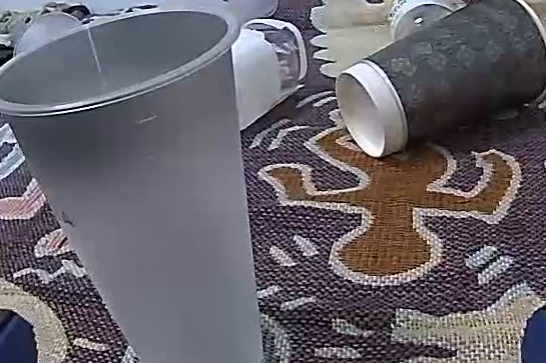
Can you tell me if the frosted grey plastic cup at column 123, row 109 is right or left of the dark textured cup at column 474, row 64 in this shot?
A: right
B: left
B
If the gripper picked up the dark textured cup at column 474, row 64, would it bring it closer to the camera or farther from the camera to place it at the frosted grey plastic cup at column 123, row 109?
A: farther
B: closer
B
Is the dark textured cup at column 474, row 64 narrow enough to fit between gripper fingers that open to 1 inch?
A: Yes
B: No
B
